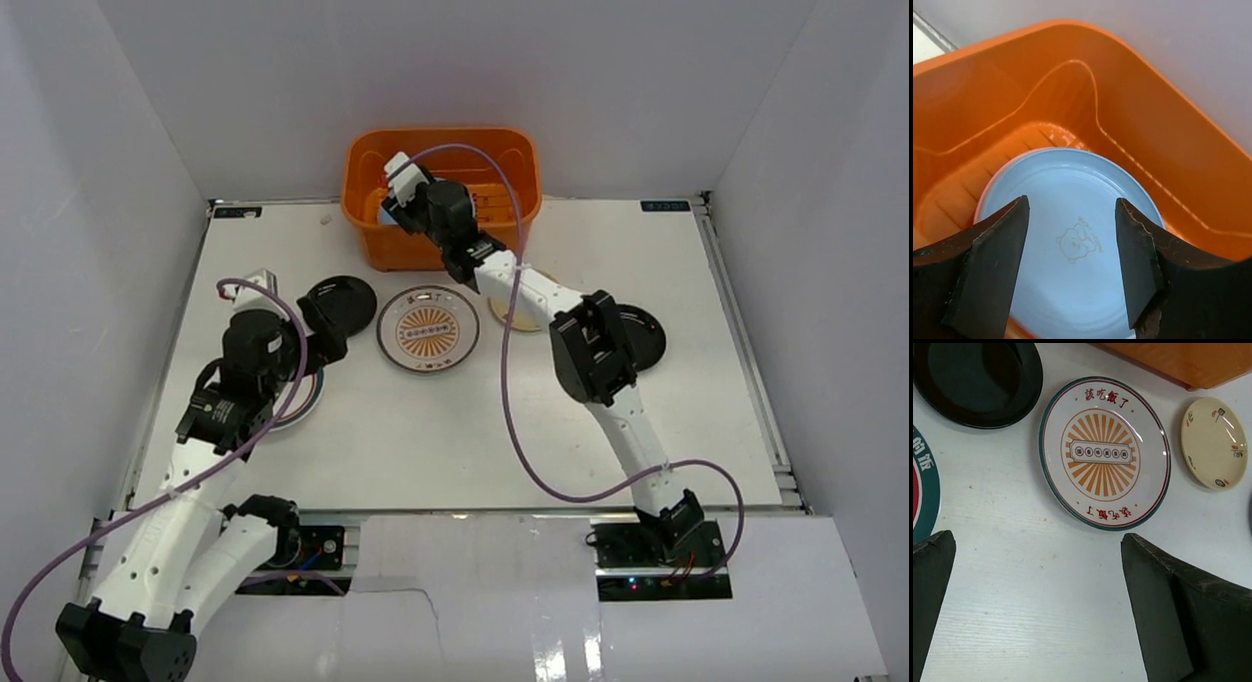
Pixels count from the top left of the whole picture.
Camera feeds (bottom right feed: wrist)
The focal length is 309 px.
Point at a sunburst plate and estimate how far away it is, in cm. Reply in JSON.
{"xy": [1105, 453], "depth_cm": 41.2}
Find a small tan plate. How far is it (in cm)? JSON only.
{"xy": [1214, 443], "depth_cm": 50.1}
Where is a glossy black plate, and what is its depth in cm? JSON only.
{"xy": [975, 366], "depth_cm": 34.5}
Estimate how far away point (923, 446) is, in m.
0.301
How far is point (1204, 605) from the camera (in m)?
0.070
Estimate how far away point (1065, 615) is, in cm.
36.5
